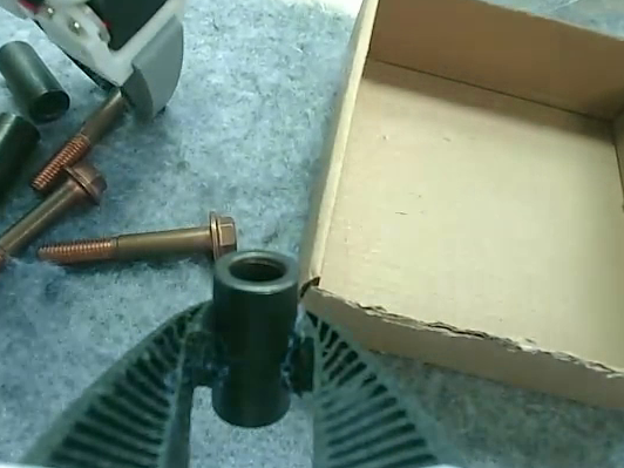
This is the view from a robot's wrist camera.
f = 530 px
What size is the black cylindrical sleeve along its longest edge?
0.039 m
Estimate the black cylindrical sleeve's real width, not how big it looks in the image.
0.016 m
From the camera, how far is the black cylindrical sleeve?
0.109 m
